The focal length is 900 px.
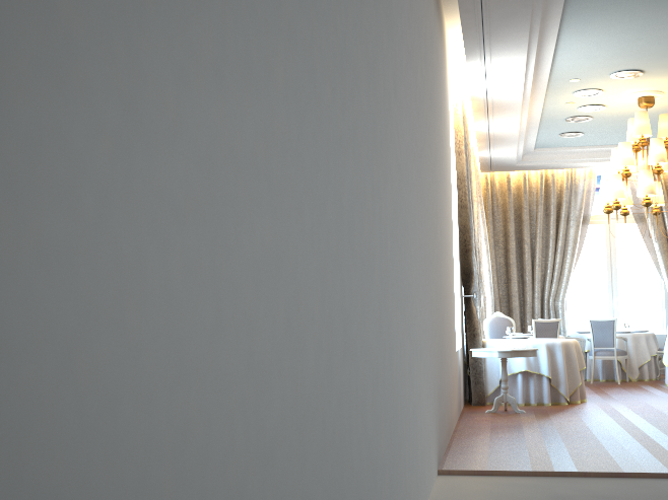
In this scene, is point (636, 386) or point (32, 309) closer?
point (32, 309)

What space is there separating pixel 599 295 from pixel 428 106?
1834 cm

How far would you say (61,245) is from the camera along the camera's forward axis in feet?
3.46

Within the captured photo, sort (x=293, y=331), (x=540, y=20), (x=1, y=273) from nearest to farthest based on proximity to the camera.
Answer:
1. (x=1, y=273)
2. (x=293, y=331)
3. (x=540, y=20)

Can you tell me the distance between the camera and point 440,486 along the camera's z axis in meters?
6.42

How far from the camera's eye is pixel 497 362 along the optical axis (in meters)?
11.9

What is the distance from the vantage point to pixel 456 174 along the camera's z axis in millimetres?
11826

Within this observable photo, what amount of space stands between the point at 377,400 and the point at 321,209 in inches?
51.2

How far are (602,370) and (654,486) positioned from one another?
9.89 metres

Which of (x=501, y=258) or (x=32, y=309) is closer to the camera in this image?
(x=32, y=309)

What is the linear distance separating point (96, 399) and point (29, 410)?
16 cm

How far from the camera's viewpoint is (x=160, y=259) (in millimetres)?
1365

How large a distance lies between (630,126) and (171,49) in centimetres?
1260

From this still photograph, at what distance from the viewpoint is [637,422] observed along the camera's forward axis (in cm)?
971

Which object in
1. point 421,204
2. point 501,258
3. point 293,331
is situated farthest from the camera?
point 501,258

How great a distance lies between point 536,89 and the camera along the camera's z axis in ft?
40.4

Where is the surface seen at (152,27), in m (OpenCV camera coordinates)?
(-0.27, -0.34, 1.35)

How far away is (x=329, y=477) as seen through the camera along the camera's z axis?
2.63m

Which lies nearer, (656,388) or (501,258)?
(656,388)

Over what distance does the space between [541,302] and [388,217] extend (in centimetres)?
1414

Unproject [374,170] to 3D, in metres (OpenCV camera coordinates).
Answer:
(0.17, -0.33, 3.78)

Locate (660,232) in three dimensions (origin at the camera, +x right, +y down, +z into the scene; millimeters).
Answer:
(6299, -335, 17308)

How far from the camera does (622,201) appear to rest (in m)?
13.3
